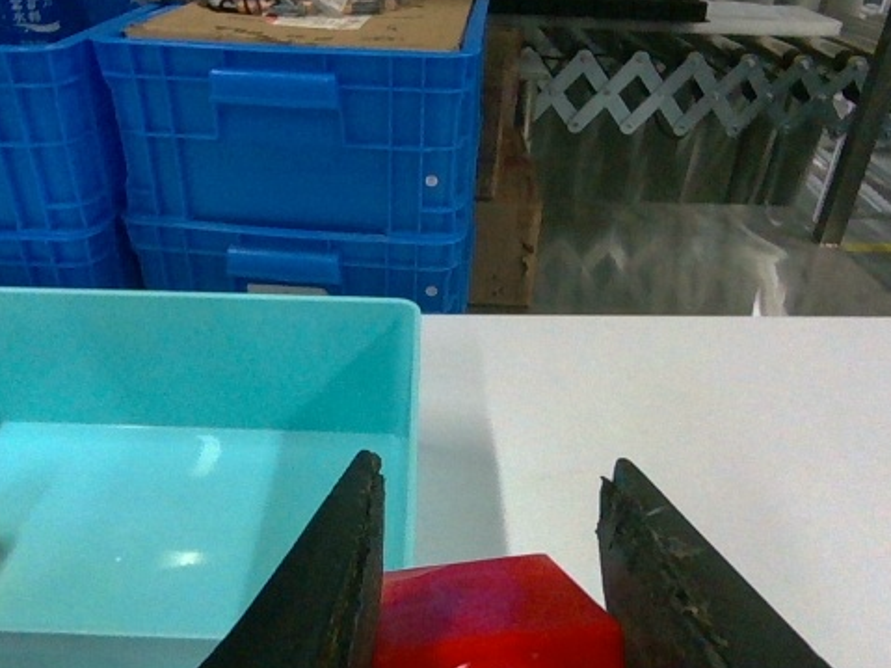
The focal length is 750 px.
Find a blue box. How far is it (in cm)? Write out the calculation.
Pixel: (296, 136)
Edges: (123, 137), (479, 111)
Size in pixels = √((479 - 123)² + (137 - 111)²) = 357 px
True size ≈ 30.7 cm
Depth = focal length × true size / size in pixels = 750 × 30.7 / 357 = 64.5 cm
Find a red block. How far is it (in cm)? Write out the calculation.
Pixel: (499, 655)
Edges: (376, 652), (622, 652)
Size in pixels = 622 - 376 = 246 px
True size ≈ 2.8 cm
Depth = focal length × true size / size in pixels = 750 × 2.8 / 246 = 8.5 cm
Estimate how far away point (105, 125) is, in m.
0.65
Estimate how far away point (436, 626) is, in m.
0.09
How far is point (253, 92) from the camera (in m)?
0.59
